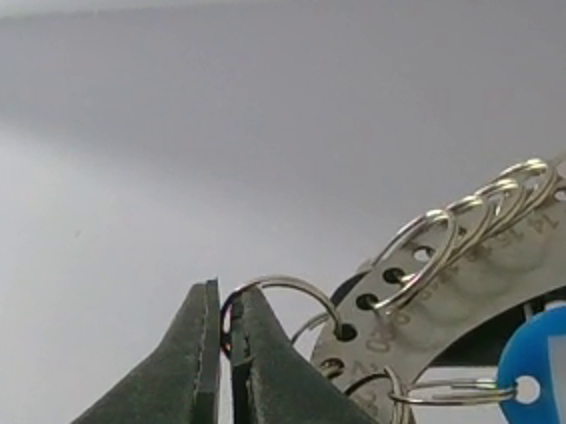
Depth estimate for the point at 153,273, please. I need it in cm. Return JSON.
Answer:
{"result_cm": 84.3}
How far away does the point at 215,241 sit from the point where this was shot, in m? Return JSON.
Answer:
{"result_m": 0.852}
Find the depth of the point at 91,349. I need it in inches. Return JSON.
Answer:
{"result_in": 32.2}
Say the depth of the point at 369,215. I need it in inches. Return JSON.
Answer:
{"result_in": 33.5}
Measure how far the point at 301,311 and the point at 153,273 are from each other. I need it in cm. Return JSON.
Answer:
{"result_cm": 16.5}
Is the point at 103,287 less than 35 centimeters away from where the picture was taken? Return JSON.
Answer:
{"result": false}
